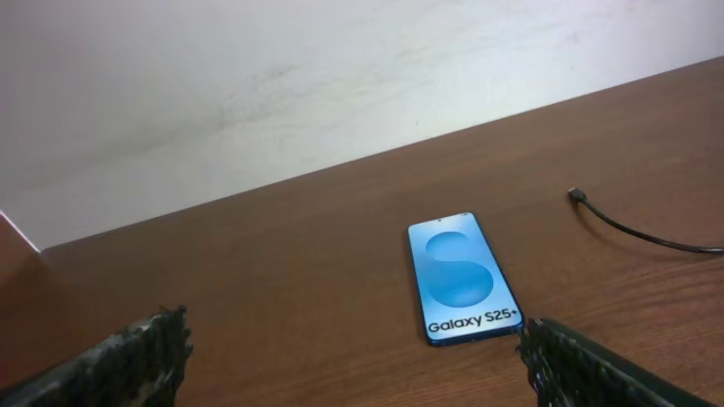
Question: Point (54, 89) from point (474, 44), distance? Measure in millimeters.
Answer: Estimated: 629mm.

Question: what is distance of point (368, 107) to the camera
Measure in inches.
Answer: Somewhere near 23.2in.

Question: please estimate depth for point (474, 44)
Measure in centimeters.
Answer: That's 55.7cm.

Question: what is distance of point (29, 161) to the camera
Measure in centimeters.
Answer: 58.2cm or so.

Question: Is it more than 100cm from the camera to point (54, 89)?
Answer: no

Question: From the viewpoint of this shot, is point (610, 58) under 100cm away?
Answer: yes

